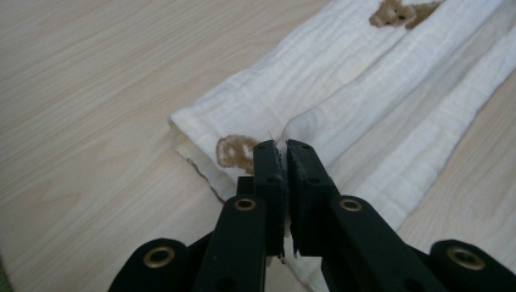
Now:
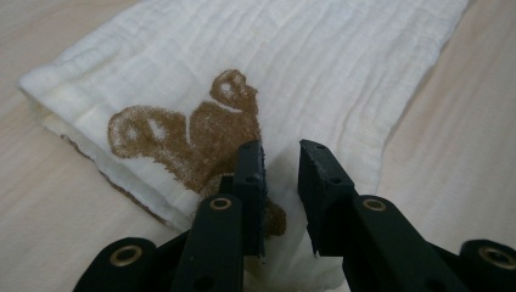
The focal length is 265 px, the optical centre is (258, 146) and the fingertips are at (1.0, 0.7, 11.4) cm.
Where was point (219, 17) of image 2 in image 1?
[299, 77]
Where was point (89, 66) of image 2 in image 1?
[208, 107]
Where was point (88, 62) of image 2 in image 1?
[208, 105]
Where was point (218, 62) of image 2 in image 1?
[296, 111]
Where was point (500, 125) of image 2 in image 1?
out of view
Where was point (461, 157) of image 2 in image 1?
out of view
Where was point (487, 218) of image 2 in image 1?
out of view
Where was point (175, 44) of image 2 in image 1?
[266, 95]
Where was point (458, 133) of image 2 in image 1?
out of view
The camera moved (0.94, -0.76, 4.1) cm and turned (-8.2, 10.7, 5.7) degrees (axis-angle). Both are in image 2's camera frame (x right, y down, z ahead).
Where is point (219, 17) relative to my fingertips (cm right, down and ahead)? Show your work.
Same point in image 1: (299, 77)
Lens distortion: small
Corrected for the turn = (299, 77) rotated by (8.2, -10.7, -5.7) degrees = (241, 34)
Parallax in x = 241 - 219 = 22 px
Pixels from centre = 241 - 258 = -17 px
Depth = (focal length * move right - pixels from centre * move ahead) / parallax = (265 * 0.94 - (-17) * 4.1) / 22 = (249.1 - (-69.7)) / 22 = 318.8 / 22 = 14.5 cm
Right of the camera = (x - centre x) * depth / focal length = (219 - 258) * 14.5 / 265 = -2.1 cm
Down from the camera = (y - centre y) * depth / focal length = (17 - 146) * 14.5 / 265 = -7.1 cm
From the fingertips = (right, down, depth) - fingertips = (-2.1, -7.1, 14.5) - (1.0, 0.7, 11.4) = (-3.1, -7.8, 3.1) cm
Between the fingers? no
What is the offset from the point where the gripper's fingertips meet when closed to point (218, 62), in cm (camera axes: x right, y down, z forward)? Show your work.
Same point in image 1: (296, 111)
Lens distortion: small
Corrected for the turn = (296, 111) rotated by (8.2, -10.7, -5.7) degrees = (241, 71)
Parallax in x = 241 - 218 = 23 px
Pixels from centre = 241 - 258 = -17 px
Depth = (focal length * move right - pixels from centre * move ahead) / parallax = (265 * 0.94 - (-17) * 4.1) / 23 = (249.1 - (-69.7)) / 23 = 318.8 / 23 = 13.9 cm
Right of the camera = (x - centre x) * depth / focal length = (218 - 258) * 13.9 / 265 = -2.1 cm
Down from the camera = (y - centre y) * depth / focal length = (62 - 146) * 13.9 / 265 = -4.4 cm
From the fingertips = (right, down, depth) - fingertips = (-2.1, -4.4, 13.9) - (1.0, 0.7, 11.4) = (-3.1, -5.1, 2.5) cm
Between the fingers? no
